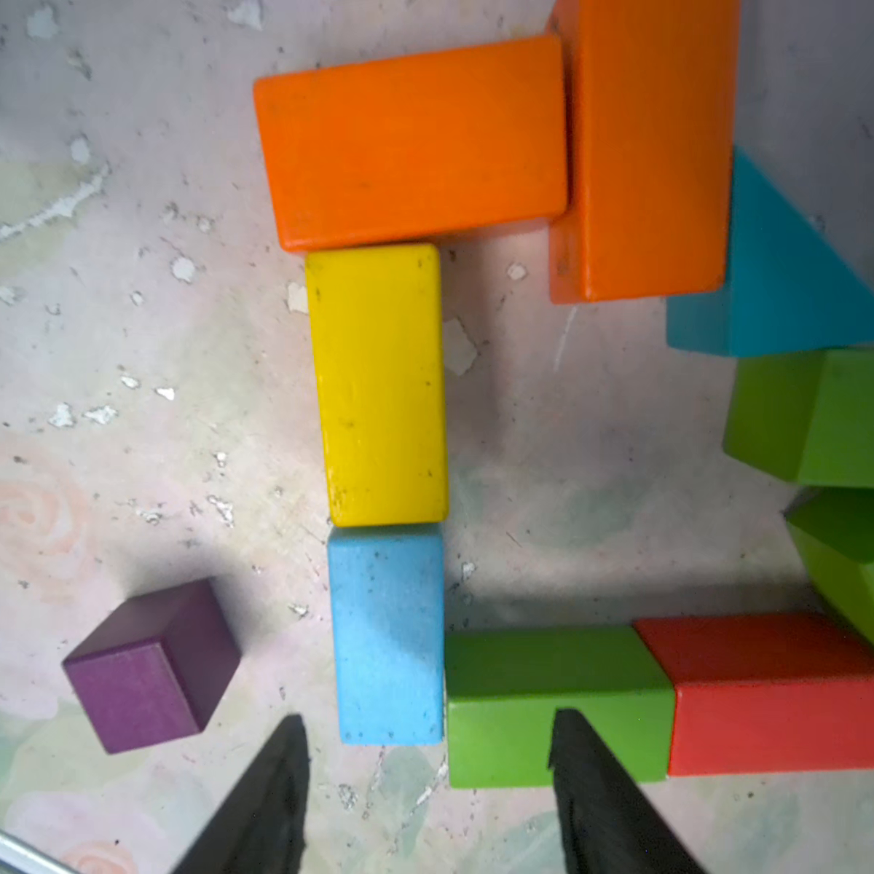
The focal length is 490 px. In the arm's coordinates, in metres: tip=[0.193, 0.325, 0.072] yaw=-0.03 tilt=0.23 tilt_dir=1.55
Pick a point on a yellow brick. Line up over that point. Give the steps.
Yellow brick: at (379, 387)
Going straight down, the gripper lands at: (418, 630)
Offset right in the image ≈ -0.009 m
Offset up in the image ≈ 0.058 m
Image right, in the arm's axes = (cos(yaw), sin(yaw)) = (cos(-0.03), sin(-0.03)) = (1.000, -0.030)
Image up, in the arm's axes = (-sin(yaw), cos(yaw)) = (0.030, 1.000)
Move = offset right · image right + offset up · image up = -0.009 · (1.000, -0.030) + 0.058 · (0.030, 1.000) = (-0.007, 0.058) m
Goal = tip + move = (0.193, 0.325) + (-0.007, 0.058) = (0.186, 0.383) m
Distance to move = √((-0.007)² + 0.058²) = 0.058 m
Lined up to begin with (within 0.02 m)? 0.058 ≥ 0.02, so no
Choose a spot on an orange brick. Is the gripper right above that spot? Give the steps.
Orange brick: at (410, 144)
Going straight down, the gripper lands at: (418, 630)
Offset right in the image ≈ -0.002 m
Offset up in the image ≈ 0.103 m
Image right, in the arm's axes = (cos(yaw), sin(yaw)) = (cos(-0.03), sin(-0.03)) = (1.000, -0.030)
Image up, in the arm's axes = (-sin(yaw), cos(yaw)) = (0.030, 1.000)
Move = offset right · image right + offset up · image up = -0.002 · (1.000, -0.030) + 0.103 · (0.030, 1.000) = (0.001, 0.103) m
Goal = tip + move = (0.193, 0.325) + (0.001, 0.103) = (0.194, 0.428) m
Distance to move = √(0.001² + 0.103²) = 0.103 m
Lined up (within 0.02 m)? 0.103 ≥ 0.02, so no
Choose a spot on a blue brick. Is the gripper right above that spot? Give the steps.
Blue brick: at (388, 636)
Going straight down, the gripper lands at: (418, 630)
Offset right in the image ≈ -0.007 m
Offset up in the image ≈ -0.001 m
Image right, in the arm's axes = (cos(yaw), sin(yaw)) = (cos(-0.03), sin(-0.03)) = (1.000, -0.030)
Image up, in the arm's axes = (-sin(yaw), cos(yaw)) = (0.030, 1.000)
Move = offset right · image right + offset up · image up = -0.007 · (1.000, -0.030) + (-0.001) · (0.030, 1.000) = (-0.007, -0.001) m
Goal = tip + move = (0.193, 0.325) + (-0.007, -0.001) = (0.186, 0.324) m
Distance to move = √((-0.007)² + (-0.001)²) = 0.007 m
Lined up (within 0.02 m)? 0.007 < 0.02, so yes
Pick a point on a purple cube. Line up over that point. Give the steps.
Purple cube: at (153, 665)
Going straight down, the gripper lands at: (418, 630)
Offset right in the image ≈ -0.068 m
Offset up in the image ≈ -0.009 m
Image right, in the arm's axes = (cos(yaw), sin(yaw)) = (cos(-0.03), sin(-0.03)) = (1.000, -0.030)
Image up, in the arm's axes = (-sin(yaw), cos(yaw)) = (0.030, 1.000)
Move = offset right · image right + offset up · image up = -0.068 · (1.000, -0.030) + (-0.009) · (0.030, 1.000) = (-0.068, -0.007) m
Goal = tip + move = (0.193, 0.325) + (-0.068, -0.007) = (0.125, 0.318) m
Distance to move = √((-0.068)² + (-0.007)²) = 0.068 m
Lined up to begin with (within 0.02 m)? 0.068 ≥ 0.02, so no
